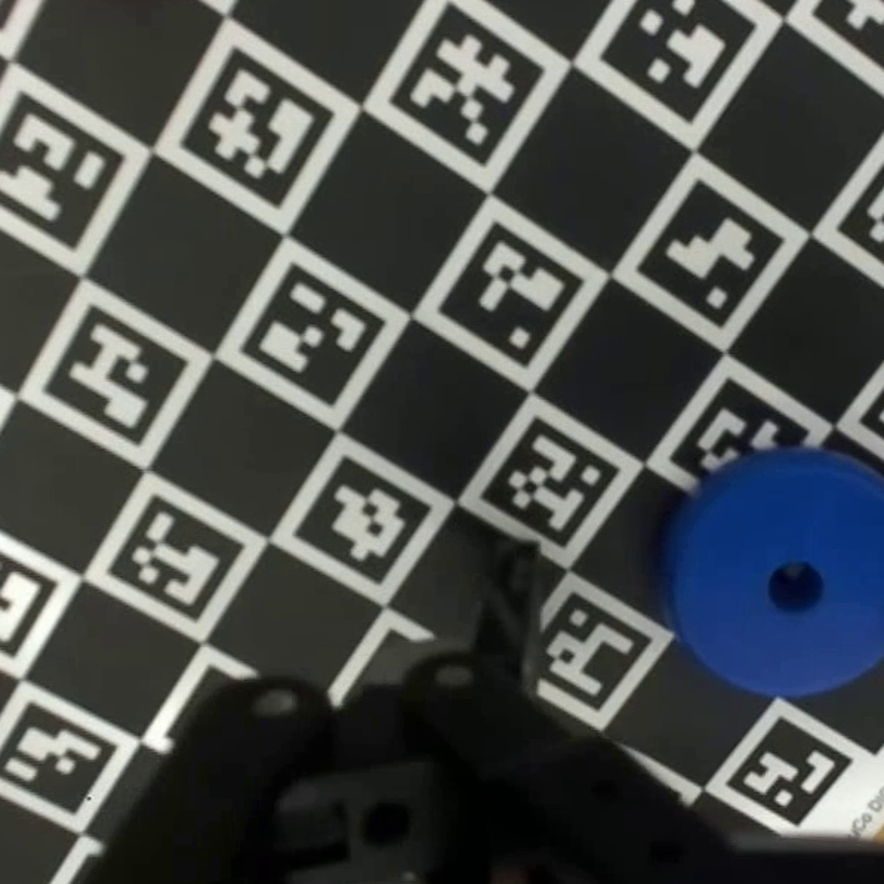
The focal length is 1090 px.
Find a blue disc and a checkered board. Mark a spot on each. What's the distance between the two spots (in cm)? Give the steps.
Blue disc: at (792, 541), depth ~ 15.3 cm
Checkered board: at (252, 270), depth ~ 14.9 cm
Difference in the image plane ~ 8.4 cm
Depth difference = 15.3 - 14.9 = 0.4 cm
Total distance = sqrt(difference in the image plane**2 + depth difference**2) = sqrt(8.4**2 + 0.4**2) = 8.4 cm
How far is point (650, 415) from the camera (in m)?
0.157
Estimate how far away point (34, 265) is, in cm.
14.8
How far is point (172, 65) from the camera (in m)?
0.141
